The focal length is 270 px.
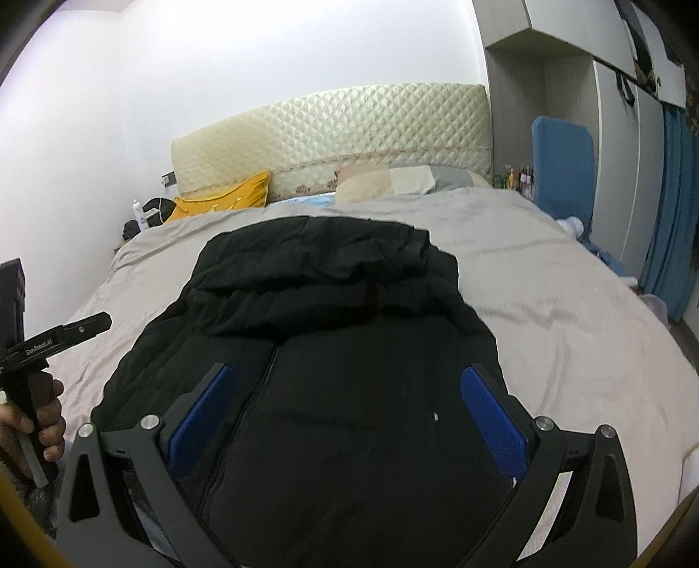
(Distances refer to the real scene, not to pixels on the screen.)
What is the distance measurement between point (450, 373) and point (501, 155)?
4.283ft

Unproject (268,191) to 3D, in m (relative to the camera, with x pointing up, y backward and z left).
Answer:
(0.502, -1.296, 0.407)

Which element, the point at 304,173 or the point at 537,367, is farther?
the point at 304,173

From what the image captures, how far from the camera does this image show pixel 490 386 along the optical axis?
8.5 cm

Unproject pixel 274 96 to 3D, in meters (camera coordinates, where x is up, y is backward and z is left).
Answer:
(0.977, -1.088, 0.372)

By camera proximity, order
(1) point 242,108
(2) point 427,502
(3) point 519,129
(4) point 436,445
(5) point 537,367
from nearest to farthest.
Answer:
(2) point 427,502 → (4) point 436,445 → (5) point 537,367 → (3) point 519,129 → (1) point 242,108

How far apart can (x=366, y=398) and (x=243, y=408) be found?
141 millimetres

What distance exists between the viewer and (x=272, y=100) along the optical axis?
110.0 cm

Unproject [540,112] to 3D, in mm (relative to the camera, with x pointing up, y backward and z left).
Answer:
(920, -908, -1018)

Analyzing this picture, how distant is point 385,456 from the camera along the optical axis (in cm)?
20.5

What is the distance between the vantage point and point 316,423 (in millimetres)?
241

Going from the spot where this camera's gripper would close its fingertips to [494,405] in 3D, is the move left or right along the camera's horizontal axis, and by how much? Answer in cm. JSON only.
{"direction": "right", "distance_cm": 4.9}

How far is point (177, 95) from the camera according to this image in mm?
1057

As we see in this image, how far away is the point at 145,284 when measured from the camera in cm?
69.4

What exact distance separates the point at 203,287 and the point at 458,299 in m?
0.39

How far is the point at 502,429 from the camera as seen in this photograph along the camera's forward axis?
0.224 ft

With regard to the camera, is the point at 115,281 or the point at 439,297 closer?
the point at 439,297

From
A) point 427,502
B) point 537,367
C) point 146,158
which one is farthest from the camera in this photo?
point 146,158

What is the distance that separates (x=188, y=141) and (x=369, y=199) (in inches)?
43.87

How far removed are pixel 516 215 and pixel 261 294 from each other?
0.74m

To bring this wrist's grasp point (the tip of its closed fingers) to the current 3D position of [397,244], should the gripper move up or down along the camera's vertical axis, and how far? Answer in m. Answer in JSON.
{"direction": "up", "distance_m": 0.097}

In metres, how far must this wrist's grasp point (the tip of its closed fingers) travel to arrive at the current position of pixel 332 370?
0.18

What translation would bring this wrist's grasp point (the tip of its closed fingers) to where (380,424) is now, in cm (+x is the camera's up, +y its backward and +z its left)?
(-9.5, -10.5, -3.1)

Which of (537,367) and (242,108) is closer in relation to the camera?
(537,367)

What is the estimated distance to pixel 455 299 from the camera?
1.110 ft

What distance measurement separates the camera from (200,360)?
12.86 inches

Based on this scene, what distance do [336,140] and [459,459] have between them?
1290 millimetres
